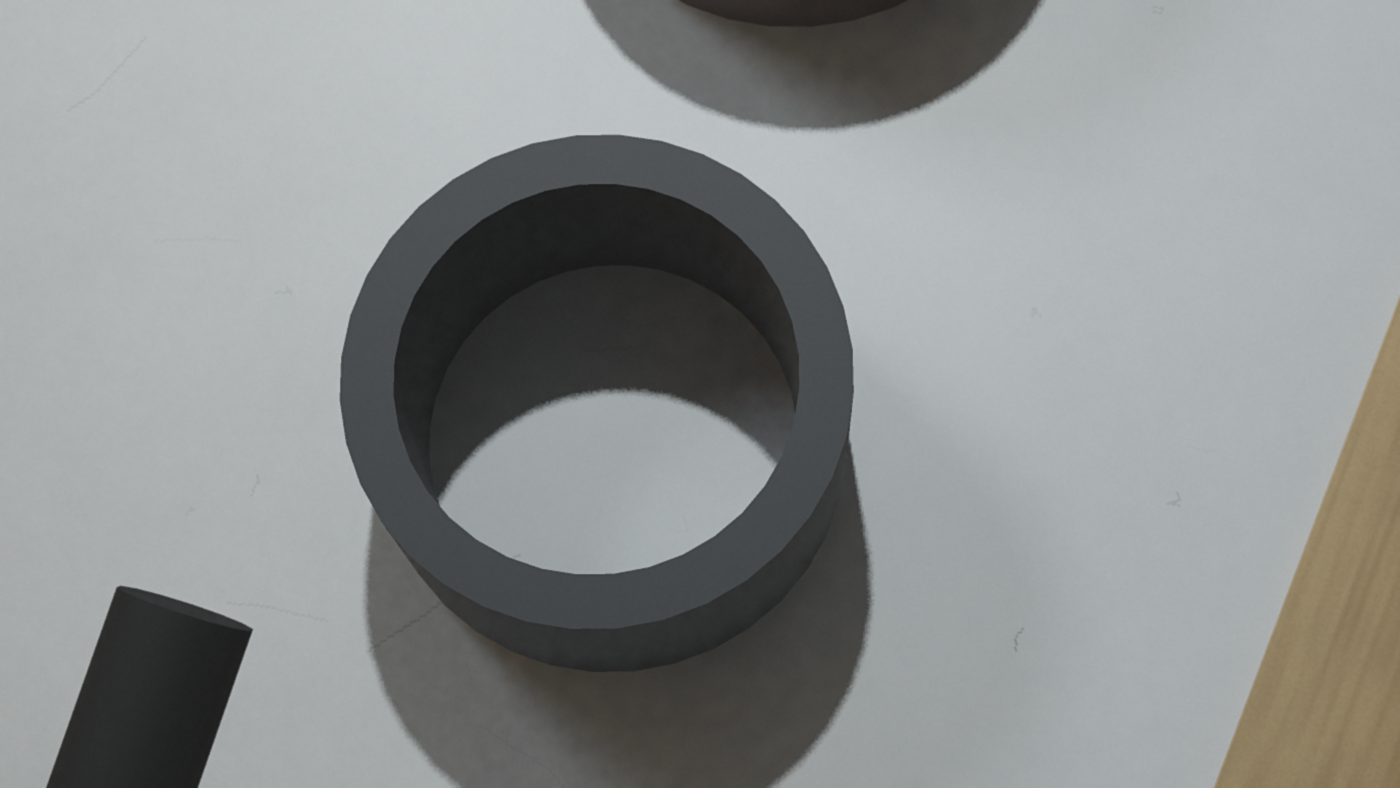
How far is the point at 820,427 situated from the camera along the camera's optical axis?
0.447 metres

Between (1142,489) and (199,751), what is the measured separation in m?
0.210

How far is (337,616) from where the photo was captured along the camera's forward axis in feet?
1.604

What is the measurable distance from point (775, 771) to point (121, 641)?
0.157 meters

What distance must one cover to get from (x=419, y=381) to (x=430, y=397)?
0.048 ft

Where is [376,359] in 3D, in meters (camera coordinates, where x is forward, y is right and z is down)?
(0.453, -0.061, -0.006)

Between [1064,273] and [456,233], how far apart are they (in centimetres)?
13.0

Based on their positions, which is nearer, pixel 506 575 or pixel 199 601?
pixel 506 575

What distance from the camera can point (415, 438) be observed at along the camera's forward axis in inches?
18.77

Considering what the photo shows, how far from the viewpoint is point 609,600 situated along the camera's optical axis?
0.439m

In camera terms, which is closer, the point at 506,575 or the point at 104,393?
the point at 506,575

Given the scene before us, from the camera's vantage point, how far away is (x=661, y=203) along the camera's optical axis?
1.529 feet

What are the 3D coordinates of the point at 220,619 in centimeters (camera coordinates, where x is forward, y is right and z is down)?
(37.3, -7.4, 3.5)

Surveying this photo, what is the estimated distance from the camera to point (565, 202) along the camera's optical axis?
0.469 metres

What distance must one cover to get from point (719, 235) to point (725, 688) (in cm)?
9.1

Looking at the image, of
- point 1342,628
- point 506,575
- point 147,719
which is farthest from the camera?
point 1342,628

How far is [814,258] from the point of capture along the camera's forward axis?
456mm

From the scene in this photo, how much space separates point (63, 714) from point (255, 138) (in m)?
0.128

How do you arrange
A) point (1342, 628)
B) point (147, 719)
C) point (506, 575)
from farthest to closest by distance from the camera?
point (1342, 628), point (506, 575), point (147, 719)

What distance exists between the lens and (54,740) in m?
0.484

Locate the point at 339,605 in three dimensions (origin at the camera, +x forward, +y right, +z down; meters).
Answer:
(0.489, -0.073, 0.043)

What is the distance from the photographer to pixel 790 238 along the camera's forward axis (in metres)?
0.457

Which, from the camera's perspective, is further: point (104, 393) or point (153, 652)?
point (104, 393)
